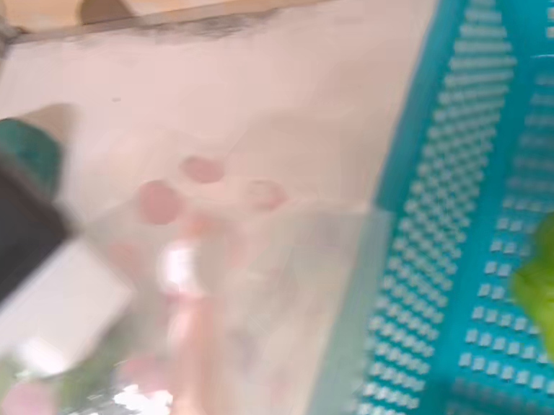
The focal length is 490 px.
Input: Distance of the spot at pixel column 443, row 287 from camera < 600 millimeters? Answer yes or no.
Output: yes
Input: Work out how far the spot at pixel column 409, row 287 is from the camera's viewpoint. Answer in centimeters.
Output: The camera is 27 centimeters from the spot at pixel column 409, row 287.
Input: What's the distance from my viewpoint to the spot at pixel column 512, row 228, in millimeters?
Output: Looks like 314 millimeters.
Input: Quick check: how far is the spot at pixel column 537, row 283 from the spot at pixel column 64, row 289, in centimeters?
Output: Best guess: 22 centimeters.
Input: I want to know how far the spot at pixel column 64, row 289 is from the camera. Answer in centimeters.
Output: About 14 centimeters.
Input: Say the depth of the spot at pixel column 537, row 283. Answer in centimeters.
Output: The camera is 24 centimeters from the spot at pixel column 537, row 283.
